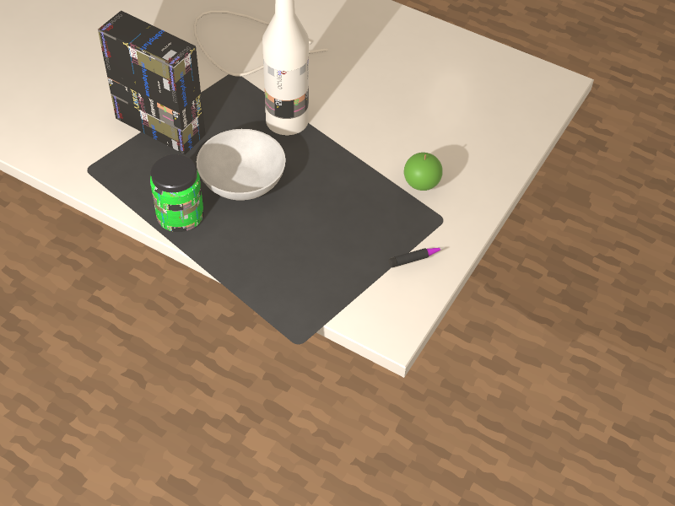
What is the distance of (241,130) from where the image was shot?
5.762 ft

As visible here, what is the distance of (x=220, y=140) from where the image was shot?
1.755 m

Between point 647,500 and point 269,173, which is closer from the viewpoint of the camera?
point 269,173

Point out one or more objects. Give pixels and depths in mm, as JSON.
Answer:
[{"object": "jar", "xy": [176, 193], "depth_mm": 1606}, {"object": "marker", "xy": [413, 256], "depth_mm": 1643}]

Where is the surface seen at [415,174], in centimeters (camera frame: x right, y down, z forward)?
(12.9, -12.9, 170.8)

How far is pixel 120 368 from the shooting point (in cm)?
258.8

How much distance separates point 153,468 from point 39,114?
958 mm

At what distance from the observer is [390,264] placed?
5.393ft

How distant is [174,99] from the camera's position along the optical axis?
168.7cm

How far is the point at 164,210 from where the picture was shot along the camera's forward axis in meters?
1.637

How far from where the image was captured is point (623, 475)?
244.2cm

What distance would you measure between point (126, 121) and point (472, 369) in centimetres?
118.5

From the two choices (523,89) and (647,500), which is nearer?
(523,89)

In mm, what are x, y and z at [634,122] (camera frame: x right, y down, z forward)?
(911, -399, 3168)

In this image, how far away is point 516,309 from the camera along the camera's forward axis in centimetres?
272.7

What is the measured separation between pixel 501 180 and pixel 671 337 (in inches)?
44.94

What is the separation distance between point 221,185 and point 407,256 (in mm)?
343
